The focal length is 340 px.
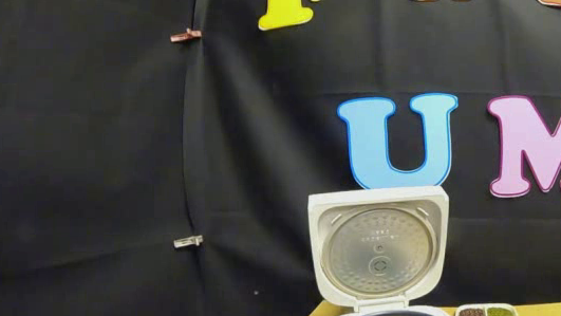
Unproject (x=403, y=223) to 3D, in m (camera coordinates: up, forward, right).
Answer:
(-0.125, 0.531, 0.204)

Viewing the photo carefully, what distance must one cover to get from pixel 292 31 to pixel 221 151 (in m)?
0.486

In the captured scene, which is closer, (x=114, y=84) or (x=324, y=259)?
(x=324, y=259)

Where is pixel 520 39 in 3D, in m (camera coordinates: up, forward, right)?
(0.399, 0.713, 0.637)

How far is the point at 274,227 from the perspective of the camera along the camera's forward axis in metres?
1.048

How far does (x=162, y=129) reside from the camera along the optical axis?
39.67 inches

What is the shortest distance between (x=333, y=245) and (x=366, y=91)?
0.550m

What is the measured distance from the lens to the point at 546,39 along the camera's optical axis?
67.6cm

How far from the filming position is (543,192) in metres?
0.699

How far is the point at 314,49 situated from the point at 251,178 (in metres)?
0.488

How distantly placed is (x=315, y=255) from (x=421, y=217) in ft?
0.645

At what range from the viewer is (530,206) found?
0.717 meters

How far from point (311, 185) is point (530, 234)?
2.178ft

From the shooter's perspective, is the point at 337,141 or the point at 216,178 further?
the point at 216,178

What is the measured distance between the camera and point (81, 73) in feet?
2.533

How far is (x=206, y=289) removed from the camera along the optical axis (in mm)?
1037

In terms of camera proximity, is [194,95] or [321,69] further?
[194,95]

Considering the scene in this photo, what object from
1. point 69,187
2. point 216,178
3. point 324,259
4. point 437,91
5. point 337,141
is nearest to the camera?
point 324,259

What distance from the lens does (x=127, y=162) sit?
88.5cm

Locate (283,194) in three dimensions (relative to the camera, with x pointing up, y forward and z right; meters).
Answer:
(-0.126, 1.020, 0.008)

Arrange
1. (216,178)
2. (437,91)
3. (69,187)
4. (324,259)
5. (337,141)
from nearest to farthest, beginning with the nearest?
(324,259)
(69,187)
(437,91)
(337,141)
(216,178)

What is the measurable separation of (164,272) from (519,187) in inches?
41.38

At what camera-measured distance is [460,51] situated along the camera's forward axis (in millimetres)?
797
